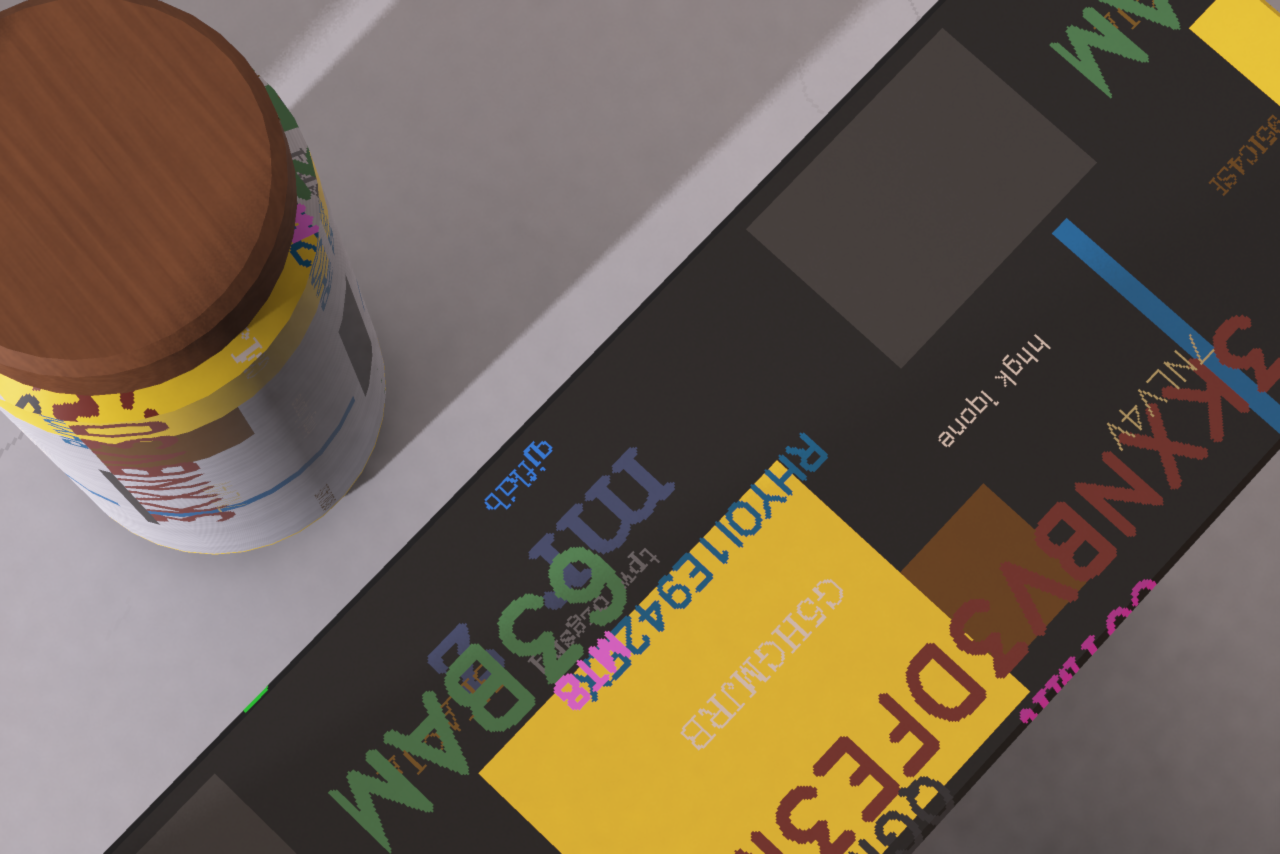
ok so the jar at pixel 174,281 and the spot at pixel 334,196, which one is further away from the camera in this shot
the spot at pixel 334,196
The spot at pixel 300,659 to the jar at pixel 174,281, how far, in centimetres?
approx. 10.4 cm
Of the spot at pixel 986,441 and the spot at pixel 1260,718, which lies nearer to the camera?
the spot at pixel 986,441
